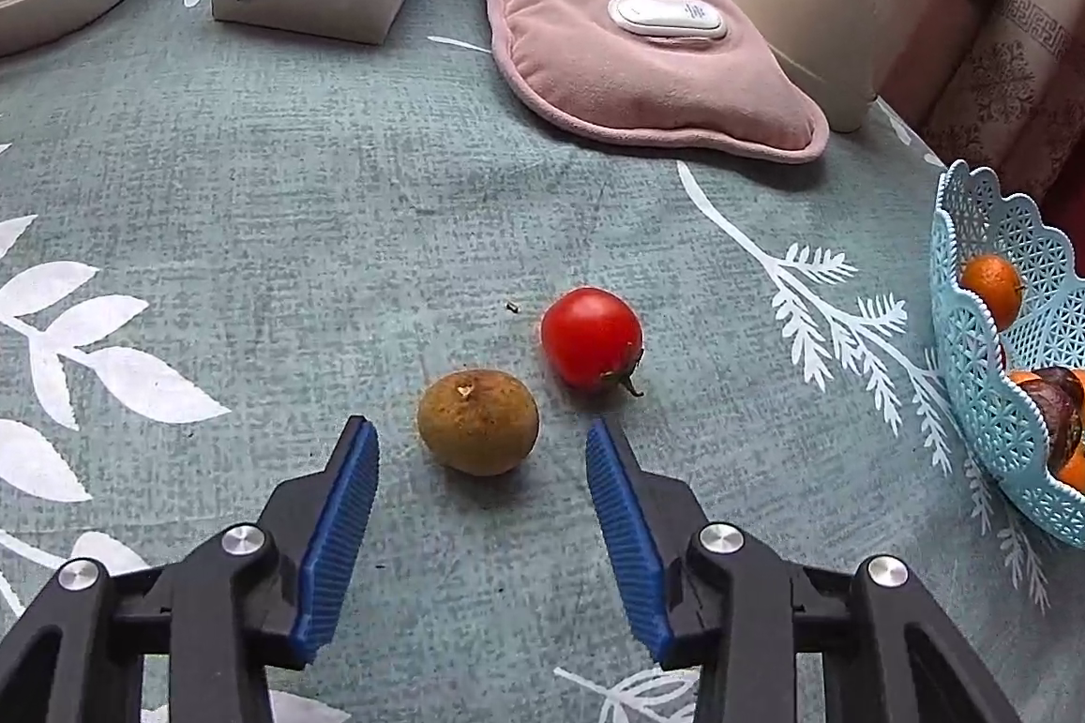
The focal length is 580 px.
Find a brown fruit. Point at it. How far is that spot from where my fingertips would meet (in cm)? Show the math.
Where the fingertips would meet: at (480, 432), depth ~ 13.1 cm
Brown fruit: at (479, 417), depth ~ 12.4 cm
Ahead = object depth - fingertip depth = 12.4 - 13.1 = -0.7 cm
Right of the fingertips ~ 0.0 cm
Down from the fingertips ~ -0.5 cm
Distance = sqrt(ahead**2 + right**2 + down**2) = sqrt((-0.7)**2 + 0.0**2 + (-0.5)**2) = 0.9 cm
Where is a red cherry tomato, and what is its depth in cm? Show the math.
Pixel: (589, 333)
Edges: (587, 390), (595, 287)
Span in pixels = sqrt((595 - 587)**2 + (390 - 287)**2) = 103 px
Actual span ~ 2.7 cm
Depth = focal length * actual span / span in pixels = 580 * 2.7 / 103 = 15.2 cm
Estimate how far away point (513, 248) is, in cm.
18.4
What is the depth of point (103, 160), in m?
0.167
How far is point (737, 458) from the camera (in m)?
0.153
